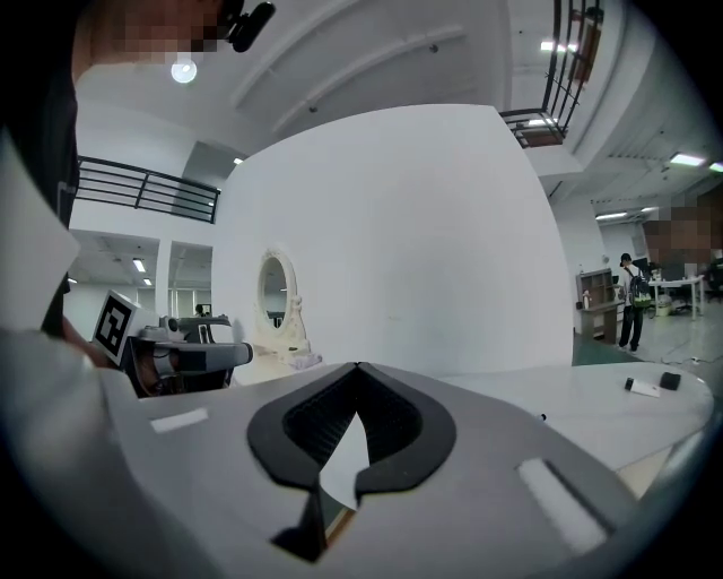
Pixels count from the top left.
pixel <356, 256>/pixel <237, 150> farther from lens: Pixel <237, 150>.
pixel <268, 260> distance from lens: 130 centimetres.
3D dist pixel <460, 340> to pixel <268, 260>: 142 centimetres.
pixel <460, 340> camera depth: 63 centimetres.
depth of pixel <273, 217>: 138 centimetres.
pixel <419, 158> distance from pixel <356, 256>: 61 centimetres.
